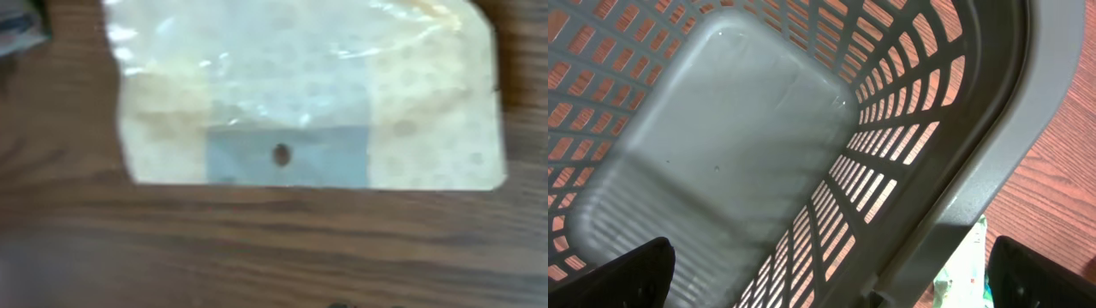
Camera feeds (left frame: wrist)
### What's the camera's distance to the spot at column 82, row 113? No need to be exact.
approximately 33 cm

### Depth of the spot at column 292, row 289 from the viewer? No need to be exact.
approximately 27 cm

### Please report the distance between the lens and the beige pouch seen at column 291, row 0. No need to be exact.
approximately 17 cm

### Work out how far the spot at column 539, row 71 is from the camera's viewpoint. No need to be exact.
approximately 15 cm

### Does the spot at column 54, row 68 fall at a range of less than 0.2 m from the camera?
no

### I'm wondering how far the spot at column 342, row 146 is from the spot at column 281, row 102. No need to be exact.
approximately 3 cm

